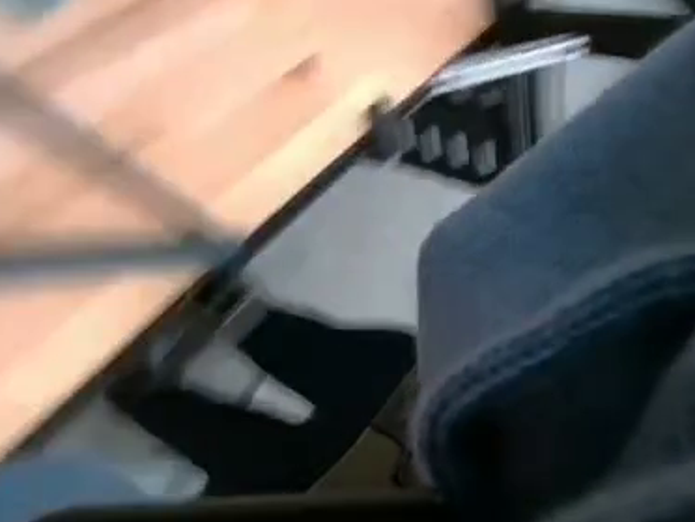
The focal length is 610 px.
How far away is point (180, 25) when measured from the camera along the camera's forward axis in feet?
1.282

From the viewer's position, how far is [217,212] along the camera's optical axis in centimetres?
45.5

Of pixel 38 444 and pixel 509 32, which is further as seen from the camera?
pixel 509 32

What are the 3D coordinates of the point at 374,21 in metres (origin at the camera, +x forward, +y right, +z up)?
(0.517, 0.024, 0.203)

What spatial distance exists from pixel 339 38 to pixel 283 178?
0.122 m

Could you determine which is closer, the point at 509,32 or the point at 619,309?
the point at 619,309

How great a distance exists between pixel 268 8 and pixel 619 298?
424mm

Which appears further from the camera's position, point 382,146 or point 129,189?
point 382,146

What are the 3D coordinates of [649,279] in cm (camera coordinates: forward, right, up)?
(5.8, 3.1, -0.2)

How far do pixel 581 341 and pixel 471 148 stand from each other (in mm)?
770

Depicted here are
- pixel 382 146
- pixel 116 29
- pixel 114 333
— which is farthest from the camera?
pixel 382 146

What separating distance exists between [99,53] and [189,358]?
0.203m

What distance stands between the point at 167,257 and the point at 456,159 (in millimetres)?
500

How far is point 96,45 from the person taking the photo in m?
0.357

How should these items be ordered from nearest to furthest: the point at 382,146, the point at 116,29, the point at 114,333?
the point at 116,29 → the point at 114,333 → the point at 382,146

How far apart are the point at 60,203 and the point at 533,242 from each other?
35.6 centimetres

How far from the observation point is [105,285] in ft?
1.323

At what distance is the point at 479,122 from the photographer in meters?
0.767

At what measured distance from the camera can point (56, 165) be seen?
1.185 ft

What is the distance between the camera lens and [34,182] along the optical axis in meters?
0.356

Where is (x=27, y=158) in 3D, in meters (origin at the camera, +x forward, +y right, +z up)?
(0.348, -0.174, 0.056)

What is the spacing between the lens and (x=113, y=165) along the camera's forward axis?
0.386 metres

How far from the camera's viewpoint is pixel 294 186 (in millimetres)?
505
